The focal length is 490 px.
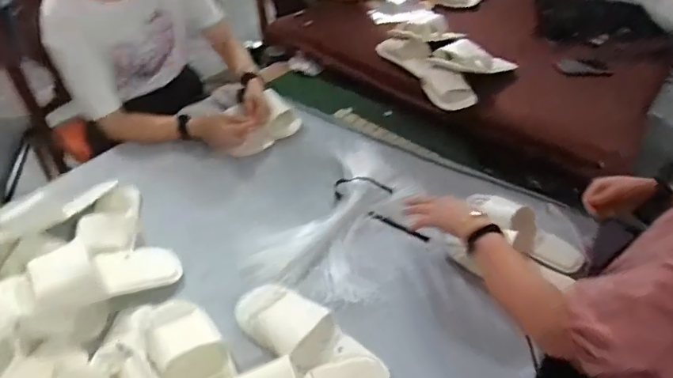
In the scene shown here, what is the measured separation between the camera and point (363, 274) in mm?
861

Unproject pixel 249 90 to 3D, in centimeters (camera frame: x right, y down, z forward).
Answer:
(-19.1, -21.7, 108.9)

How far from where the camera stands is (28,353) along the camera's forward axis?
735 millimetres

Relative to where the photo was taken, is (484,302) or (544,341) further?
(484,302)

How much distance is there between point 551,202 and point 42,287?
921mm

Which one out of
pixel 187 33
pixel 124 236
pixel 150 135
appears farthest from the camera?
pixel 187 33

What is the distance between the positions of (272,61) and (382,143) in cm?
43.7

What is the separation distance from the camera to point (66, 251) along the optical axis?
76.2cm

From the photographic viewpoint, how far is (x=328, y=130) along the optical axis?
1114 millimetres

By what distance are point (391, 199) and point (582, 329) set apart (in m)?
0.44

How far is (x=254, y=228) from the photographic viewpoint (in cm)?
109.3

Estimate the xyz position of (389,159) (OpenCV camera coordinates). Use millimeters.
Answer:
(121, -67, 1121)

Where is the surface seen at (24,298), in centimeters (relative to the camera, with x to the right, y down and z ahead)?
(-47.2, 16.6, 74.8)

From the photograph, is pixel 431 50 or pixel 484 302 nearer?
pixel 484 302

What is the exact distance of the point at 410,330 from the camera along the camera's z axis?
0.82m

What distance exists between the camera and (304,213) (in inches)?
42.64

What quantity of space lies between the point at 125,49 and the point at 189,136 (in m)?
0.26

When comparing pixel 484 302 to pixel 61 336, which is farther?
pixel 484 302

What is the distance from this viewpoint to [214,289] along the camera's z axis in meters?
1.08

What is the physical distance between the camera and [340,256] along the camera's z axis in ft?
2.93

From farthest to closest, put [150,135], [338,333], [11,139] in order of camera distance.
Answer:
[11,139] > [150,135] > [338,333]

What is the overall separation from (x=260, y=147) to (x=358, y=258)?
370mm

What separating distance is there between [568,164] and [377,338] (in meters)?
0.50
